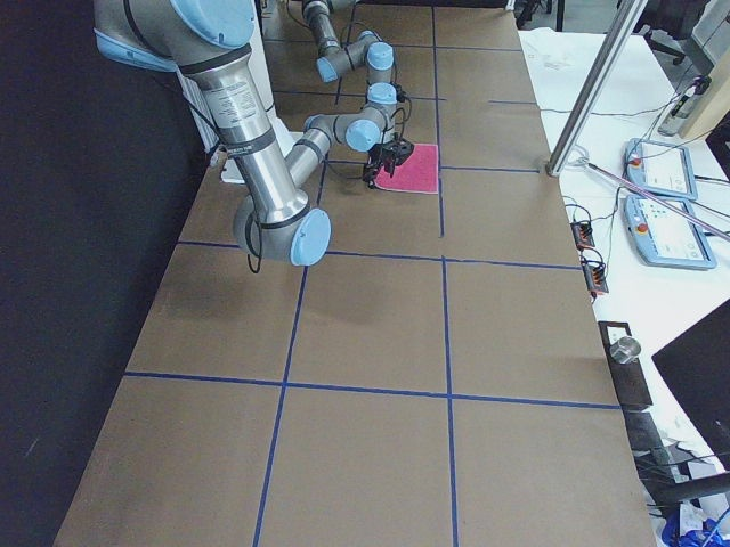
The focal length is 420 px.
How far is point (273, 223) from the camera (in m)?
0.799
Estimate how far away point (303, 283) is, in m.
1.188
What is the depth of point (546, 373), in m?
1.037
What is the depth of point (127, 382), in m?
1.022
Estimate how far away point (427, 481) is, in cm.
89.9
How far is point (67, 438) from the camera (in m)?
1.002
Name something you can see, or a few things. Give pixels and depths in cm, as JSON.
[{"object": "grabber reach tool", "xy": [577, 156], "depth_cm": 162.8}, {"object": "orange connector box one", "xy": [583, 233], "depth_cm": 137.3}, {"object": "black tray with metal cylinder", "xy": [630, 378], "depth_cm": 106.6}, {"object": "aluminium frame post", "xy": [575, 124], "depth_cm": 126.2}, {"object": "orange connector box two", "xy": [593, 270], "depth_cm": 129.2}]
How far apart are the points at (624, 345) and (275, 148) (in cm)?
100.2
